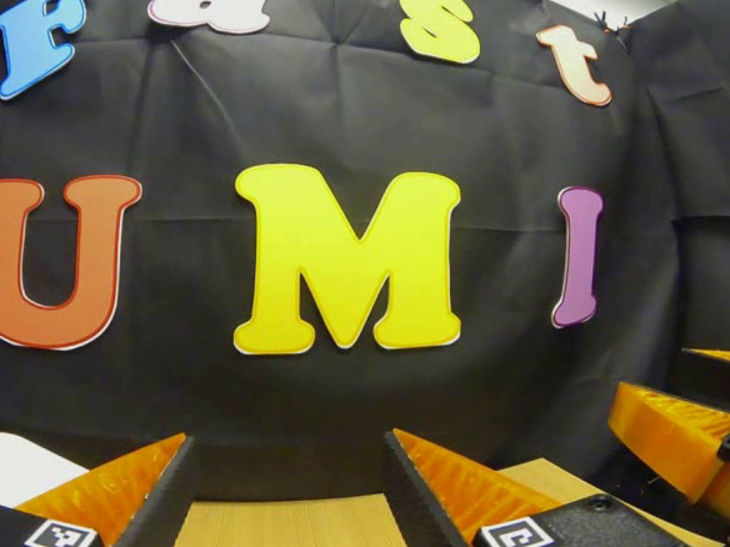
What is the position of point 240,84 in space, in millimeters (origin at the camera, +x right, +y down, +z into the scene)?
(-174, -324, 514)

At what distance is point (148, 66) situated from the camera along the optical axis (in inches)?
18.90

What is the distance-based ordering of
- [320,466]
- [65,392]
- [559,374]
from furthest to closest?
[559,374], [320,466], [65,392]

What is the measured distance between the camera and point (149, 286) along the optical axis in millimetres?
461

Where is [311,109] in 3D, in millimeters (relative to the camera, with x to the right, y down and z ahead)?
(-70, -274, 537)

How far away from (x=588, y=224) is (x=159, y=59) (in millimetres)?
798

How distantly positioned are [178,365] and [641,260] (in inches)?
34.20

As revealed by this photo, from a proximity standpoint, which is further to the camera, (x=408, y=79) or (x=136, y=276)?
(x=408, y=79)

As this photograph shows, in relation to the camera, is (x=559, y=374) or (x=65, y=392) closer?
(x=65, y=392)

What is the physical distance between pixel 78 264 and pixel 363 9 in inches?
26.17

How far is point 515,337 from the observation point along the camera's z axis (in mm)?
612

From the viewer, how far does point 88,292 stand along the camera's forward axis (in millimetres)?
435

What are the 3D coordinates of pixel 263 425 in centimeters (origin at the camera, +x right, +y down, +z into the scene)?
(-13.2, 23.6, 49.5)

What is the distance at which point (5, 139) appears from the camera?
40.5cm

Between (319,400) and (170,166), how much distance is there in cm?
42.0

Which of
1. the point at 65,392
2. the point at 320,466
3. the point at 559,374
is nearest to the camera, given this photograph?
the point at 65,392

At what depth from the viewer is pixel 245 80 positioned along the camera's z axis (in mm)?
516

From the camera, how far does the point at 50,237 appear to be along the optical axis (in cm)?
42.6

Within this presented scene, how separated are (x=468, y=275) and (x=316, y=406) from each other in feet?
1.003

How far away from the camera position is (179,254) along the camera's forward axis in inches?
18.64

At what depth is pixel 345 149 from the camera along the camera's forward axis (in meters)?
0.547

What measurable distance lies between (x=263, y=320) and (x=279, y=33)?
0.519 m

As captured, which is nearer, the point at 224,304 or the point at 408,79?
the point at 224,304
